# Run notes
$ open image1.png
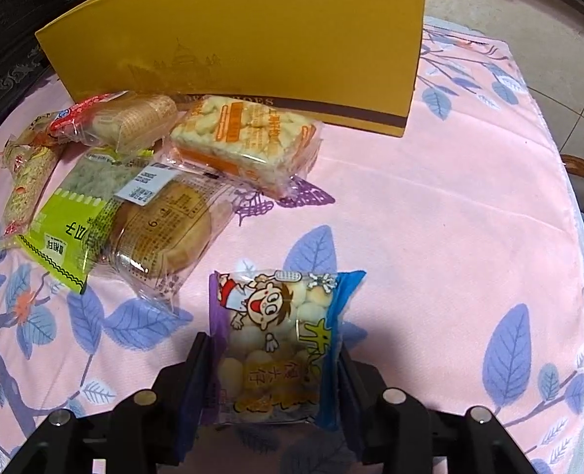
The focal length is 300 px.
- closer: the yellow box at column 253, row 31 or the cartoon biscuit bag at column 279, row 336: the cartoon biscuit bag
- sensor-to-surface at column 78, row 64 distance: 0.19m
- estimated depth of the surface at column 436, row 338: 0.12m
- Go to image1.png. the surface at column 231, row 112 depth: 0.17m
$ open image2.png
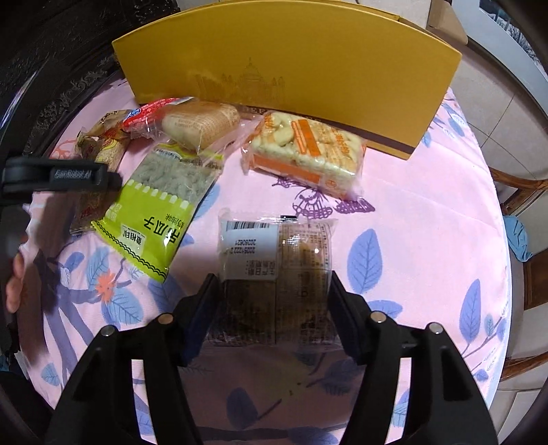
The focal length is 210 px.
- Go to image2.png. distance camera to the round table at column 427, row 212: 0.14m
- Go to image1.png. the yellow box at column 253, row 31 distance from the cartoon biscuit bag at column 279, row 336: 0.17m
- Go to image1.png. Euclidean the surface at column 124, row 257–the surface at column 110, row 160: 0.10m
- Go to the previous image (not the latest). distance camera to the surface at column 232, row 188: 0.17m
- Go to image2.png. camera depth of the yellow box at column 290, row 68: 0.13m
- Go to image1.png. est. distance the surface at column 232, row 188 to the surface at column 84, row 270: 0.10m
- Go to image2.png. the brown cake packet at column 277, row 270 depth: 0.11m
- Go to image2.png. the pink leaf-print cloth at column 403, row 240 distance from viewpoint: 0.13m
